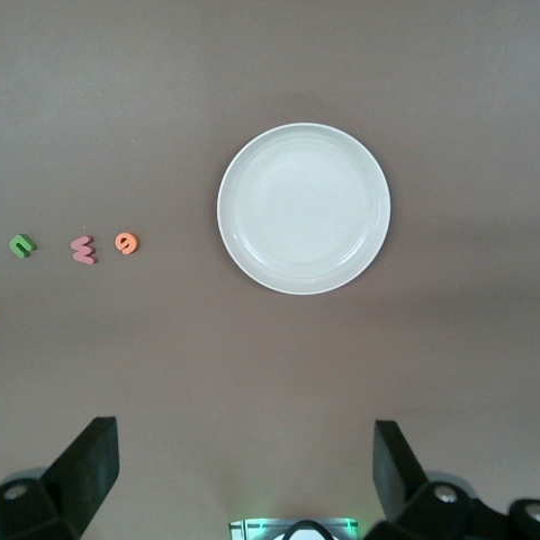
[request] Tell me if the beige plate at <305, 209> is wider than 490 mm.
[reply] no
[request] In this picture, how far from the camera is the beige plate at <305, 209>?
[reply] approx. 0.520 m
